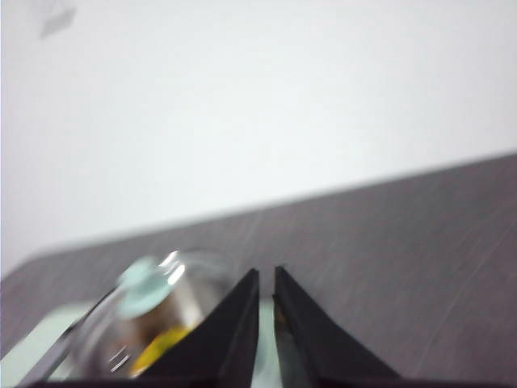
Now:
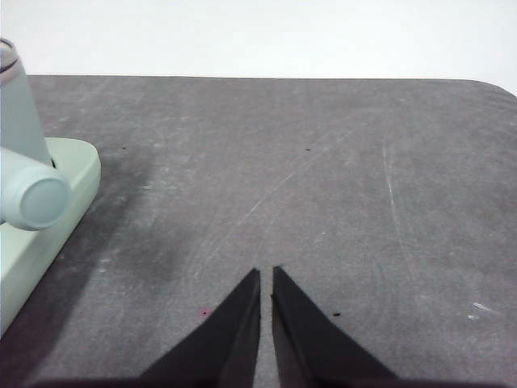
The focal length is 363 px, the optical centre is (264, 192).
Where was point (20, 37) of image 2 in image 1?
[191, 195]
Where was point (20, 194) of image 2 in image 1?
out of view
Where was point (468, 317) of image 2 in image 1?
out of view
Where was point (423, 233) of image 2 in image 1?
out of view
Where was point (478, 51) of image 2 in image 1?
out of view
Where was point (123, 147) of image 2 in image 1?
hidden
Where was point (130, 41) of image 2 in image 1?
[271, 179]
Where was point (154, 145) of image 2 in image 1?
[317, 282]
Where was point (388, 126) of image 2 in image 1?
out of view
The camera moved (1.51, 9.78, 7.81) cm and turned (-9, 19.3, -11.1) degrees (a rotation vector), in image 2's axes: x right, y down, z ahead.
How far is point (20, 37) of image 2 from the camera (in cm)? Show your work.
Same point in image 1: (191, 195)
Lens distortion: small
With the camera's turn undone = (191, 195) rotated by (9, -19.3, 11.1) degrees = (54, 104)
Shift in y = 104 − 37 = 67 px
Pixels from centre = 104 − 192 = -88 px
Depth = (focal length × move down − pixels from centre × move ahead) / shift = (363 × 9.78 − (-88) × 7.81) / 67 = (3550.14 − (-687.28)) / 67 = 4237.42 / 67 = 63.2 cm
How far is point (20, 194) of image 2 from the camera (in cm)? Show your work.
Same point in image 1: out of view, so can't triangulate
Estimated depth ≈ 15.9 cm
